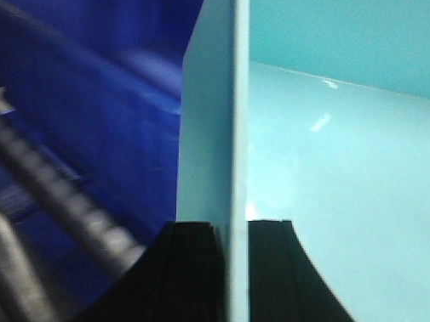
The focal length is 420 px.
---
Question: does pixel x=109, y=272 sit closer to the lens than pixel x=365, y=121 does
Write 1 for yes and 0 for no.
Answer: 0

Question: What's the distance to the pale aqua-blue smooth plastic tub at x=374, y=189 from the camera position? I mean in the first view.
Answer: Roughly 216 millimetres.

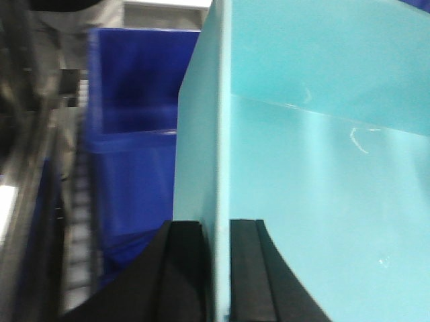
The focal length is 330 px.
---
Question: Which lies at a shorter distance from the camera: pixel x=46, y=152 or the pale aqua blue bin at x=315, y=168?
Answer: The pale aqua blue bin at x=315, y=168 is closest.

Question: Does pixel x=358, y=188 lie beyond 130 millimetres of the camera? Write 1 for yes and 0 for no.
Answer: 1

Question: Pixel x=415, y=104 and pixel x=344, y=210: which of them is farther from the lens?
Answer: Pixel x=415, y=104 is farther.

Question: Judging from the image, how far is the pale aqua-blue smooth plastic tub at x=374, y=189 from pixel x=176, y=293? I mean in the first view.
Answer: About 159 millimetres apart.

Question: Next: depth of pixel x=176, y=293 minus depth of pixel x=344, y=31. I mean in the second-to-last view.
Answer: That's about -127 millimetres.

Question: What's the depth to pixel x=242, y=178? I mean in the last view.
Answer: That's 209 millimetres.

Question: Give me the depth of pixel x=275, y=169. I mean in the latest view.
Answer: Looks like 218 millimetres.

